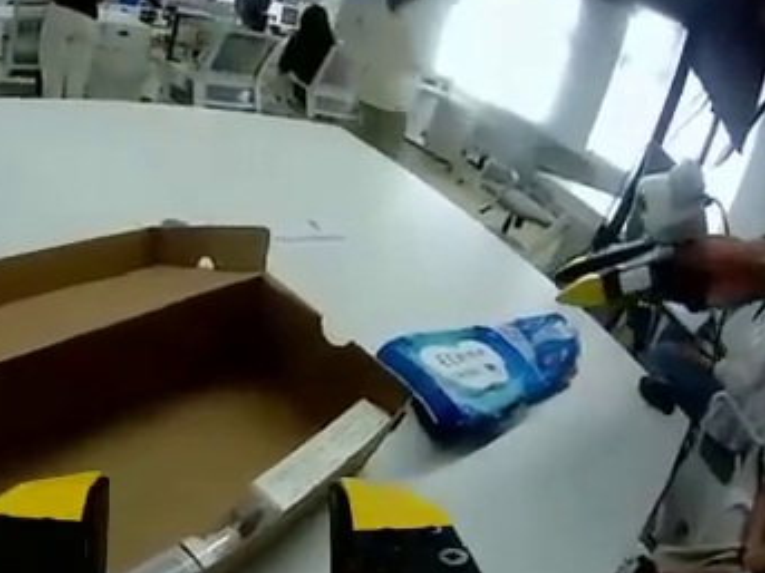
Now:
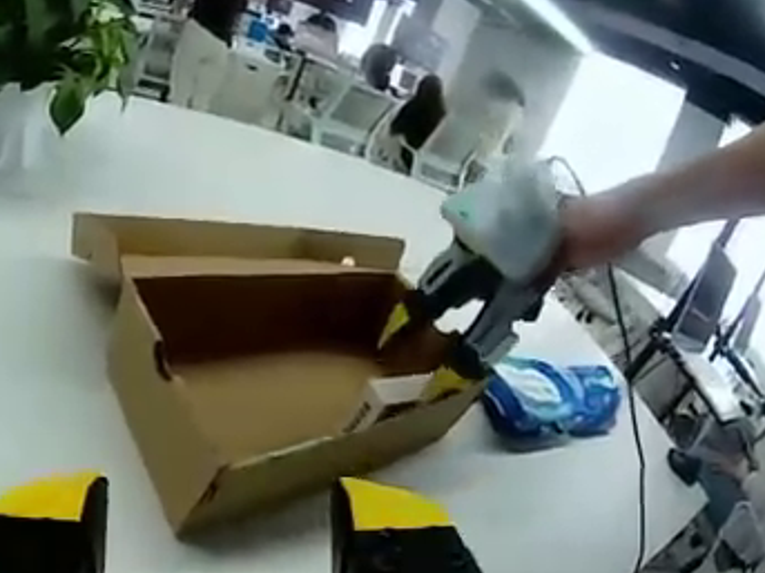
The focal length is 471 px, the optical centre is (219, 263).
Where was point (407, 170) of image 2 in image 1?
[301, 107]
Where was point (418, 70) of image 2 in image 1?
[298, 4]
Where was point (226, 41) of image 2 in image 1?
[91, 13]
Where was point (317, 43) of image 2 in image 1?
out of view
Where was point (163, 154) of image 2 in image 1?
[0, 165]
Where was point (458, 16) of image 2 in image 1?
out of view
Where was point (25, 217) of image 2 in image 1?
out of view
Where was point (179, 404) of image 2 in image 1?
out of view
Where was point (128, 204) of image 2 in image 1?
out of view
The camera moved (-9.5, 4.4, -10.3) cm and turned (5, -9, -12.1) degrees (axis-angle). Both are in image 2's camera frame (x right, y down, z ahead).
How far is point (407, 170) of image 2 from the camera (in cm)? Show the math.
In image 1: (301, 107)
Lens distortion: too large to triangulate
Estimated depth: about 293.5 cm
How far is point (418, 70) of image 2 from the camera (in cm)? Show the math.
In image 1: (298, 4)
Lens distortion: too large to triangulate
Estimated depth: about 336.0 cm
